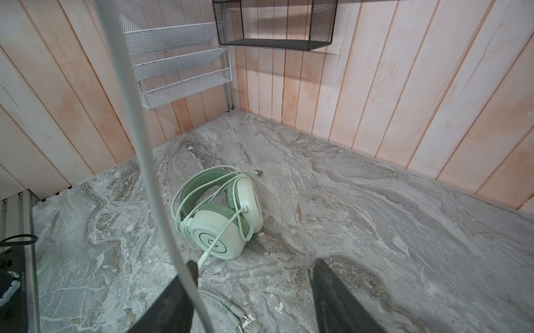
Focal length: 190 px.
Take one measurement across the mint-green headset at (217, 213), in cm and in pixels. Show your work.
True size ≈ 16.3 cm
Edge pixels: (176, 226), (258, 202)
Size in the image = √((258 - 176)² + (226 - 202)²) = 85 px
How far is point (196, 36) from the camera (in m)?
0.611
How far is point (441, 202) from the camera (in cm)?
40.0
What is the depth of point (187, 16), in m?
0.626
